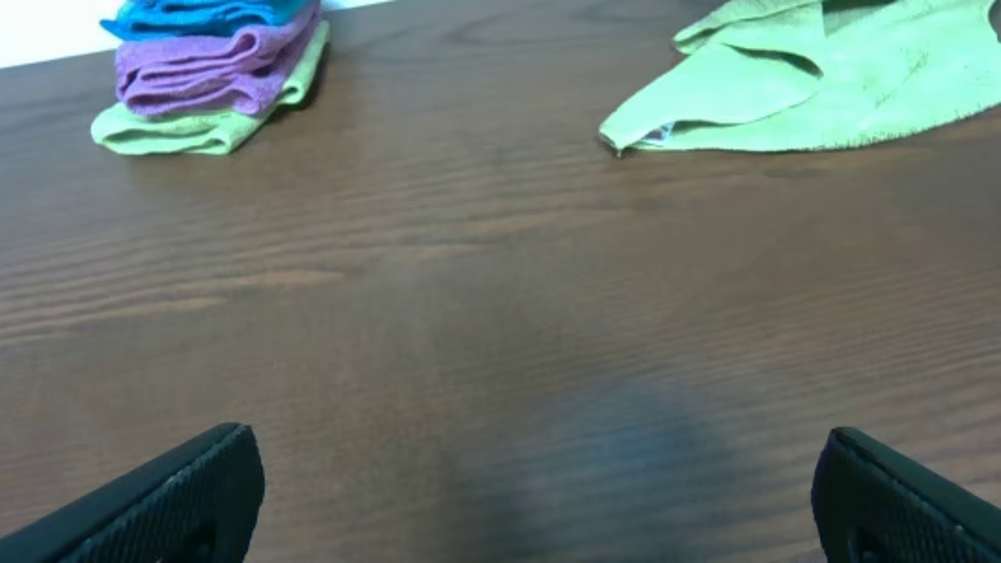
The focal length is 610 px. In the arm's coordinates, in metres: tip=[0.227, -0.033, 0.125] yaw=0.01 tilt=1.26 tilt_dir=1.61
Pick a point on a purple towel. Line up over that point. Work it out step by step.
Purple towel: at (181, 73)
Spot straight below the gripper: below the picture
Gap right in the picture ≈ -0.239 m
Gap up in the picture ≈ 0.318 m
Picture right, in the arm's axes = (cos(yaw), sin(yaw)) = (cos(0.01), sin(0.01)) = (1.000, 0.010)
Picture up, in the arm's axes = (-sin(yaw), cos(yaw)) = (-0.010, 1.000)
Move = gap right × picture right + gap up × picture up = -0.239 × (1.000, 0.010) + 0.318 × (-0.010, 1.000) = (-0.242, 0.316) m
Goal = tip + move = (0.227, -0.033) + (-0.242, 0.316) = (-0.015, 0.283) m
Distance to move = √((-0.242)² + 0.316²) = 0.398 m
Lined up before the move (within 0.02 m)? 0.398 ≥ 0.02, so no
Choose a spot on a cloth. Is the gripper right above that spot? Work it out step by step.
Cloth: at (849, 56)
Spot straight below the gripper: below the picture
Gap right in the picture ≈ 0.206 m
Gap up in the picture ≈ 0.336 m
Picture right, in the arm's axes = (cos(yaw), sin(yaw)) = (cos(0.01), sin(0.01)) = (1.000, 0.010)
Picture up, in the arm's axes = (-sin(yaw), cos(yaw)) = (-0.010, 1.000)
Move = gap right × picture right + gap up × picture up = 0.206 × (1.000, 0.010) + 0.336 × (-0.010, 1.000) = (0.203, 0.338) m
Goal = tip + move = (0.227, -0.033) + (0.203, 0.338) = (0.430, 0.305) m
Distance to move = √(0.203² + 0.338²) = 0.394 m
Lined up (within 0.02 m)? 0.394 ≥ 0.02, so no
